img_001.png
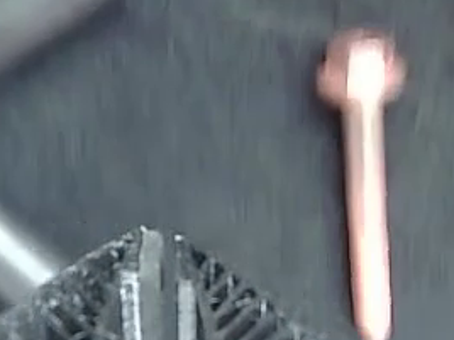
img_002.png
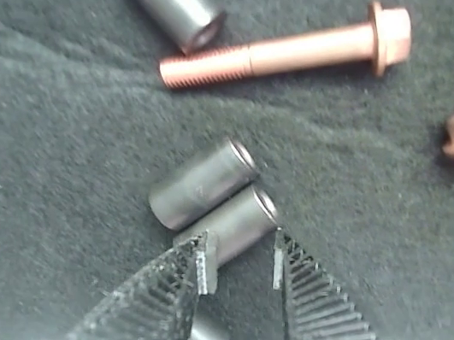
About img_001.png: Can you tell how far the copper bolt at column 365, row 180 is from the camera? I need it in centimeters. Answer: 19.2 cm
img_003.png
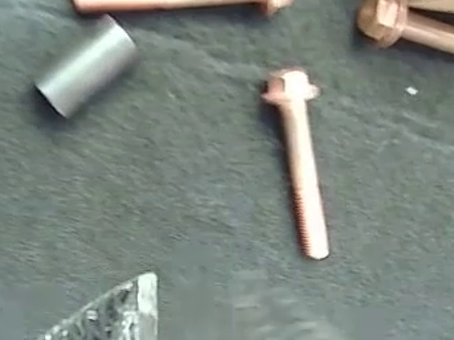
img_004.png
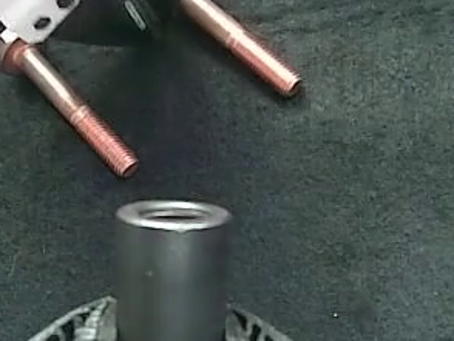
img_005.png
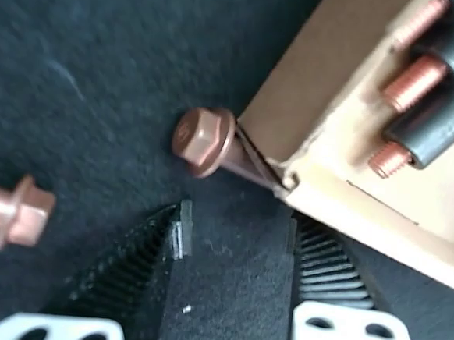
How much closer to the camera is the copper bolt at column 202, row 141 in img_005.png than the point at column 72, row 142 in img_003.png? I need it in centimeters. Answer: 9.5 cm
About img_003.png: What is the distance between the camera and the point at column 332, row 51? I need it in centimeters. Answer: 22.1 cm
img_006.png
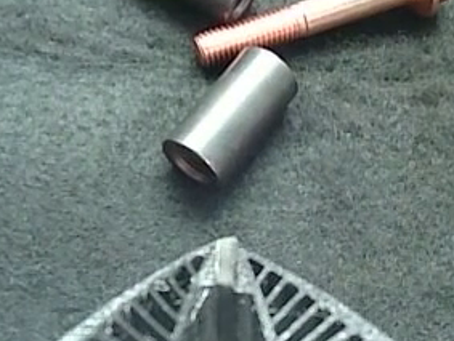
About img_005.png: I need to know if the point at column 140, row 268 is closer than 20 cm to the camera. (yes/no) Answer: yes
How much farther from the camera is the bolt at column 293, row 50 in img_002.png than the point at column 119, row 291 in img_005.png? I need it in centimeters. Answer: 4.7 cm
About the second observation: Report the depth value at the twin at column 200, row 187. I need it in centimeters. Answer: 13.9 cm
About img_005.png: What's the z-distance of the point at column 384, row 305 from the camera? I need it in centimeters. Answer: 8.8 cm
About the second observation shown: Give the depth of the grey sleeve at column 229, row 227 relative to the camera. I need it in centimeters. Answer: 13.9 cm
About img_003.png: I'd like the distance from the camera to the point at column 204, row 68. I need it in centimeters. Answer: 20.9 cm
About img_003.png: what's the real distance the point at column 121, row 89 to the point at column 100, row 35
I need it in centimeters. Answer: 1.9 cm
